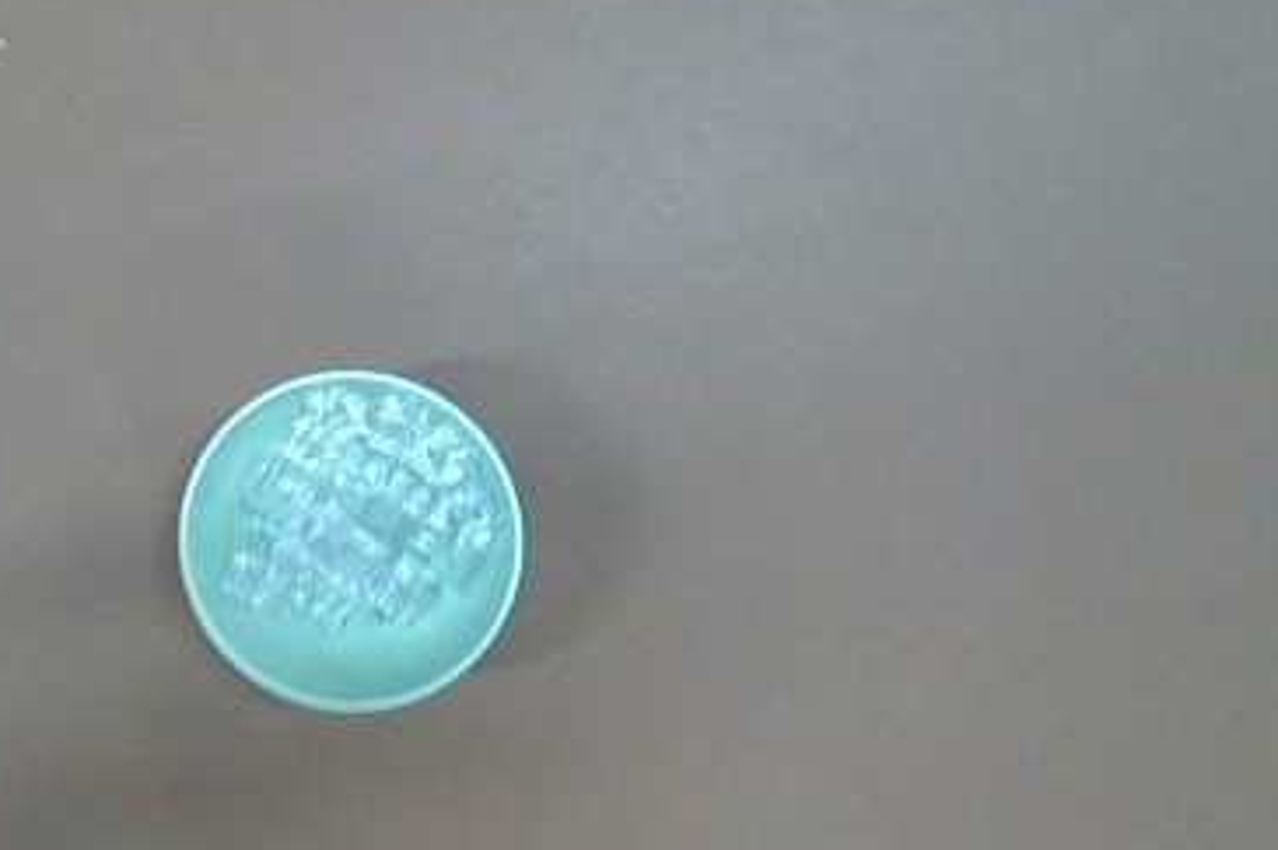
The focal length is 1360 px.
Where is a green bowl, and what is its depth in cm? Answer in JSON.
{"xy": [376, 669], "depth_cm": 55.8}
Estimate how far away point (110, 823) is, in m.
0.600
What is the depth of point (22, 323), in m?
0.569
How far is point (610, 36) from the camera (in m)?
0.544
